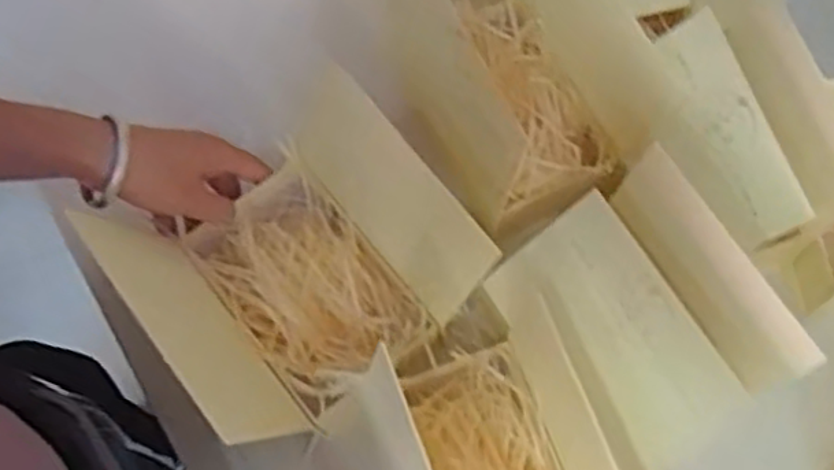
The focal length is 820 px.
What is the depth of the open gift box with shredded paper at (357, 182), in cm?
53.3
